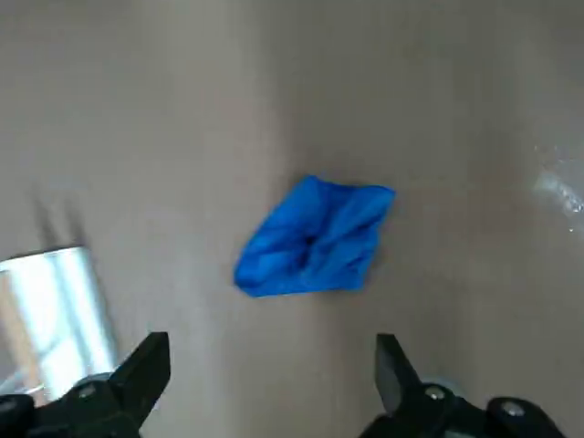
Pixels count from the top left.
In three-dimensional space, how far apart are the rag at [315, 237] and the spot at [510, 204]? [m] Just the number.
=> 0.254
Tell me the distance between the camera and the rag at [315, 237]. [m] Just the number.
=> 0.438
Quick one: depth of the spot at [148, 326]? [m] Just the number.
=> 0.448
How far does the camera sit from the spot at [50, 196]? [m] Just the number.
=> 0.419
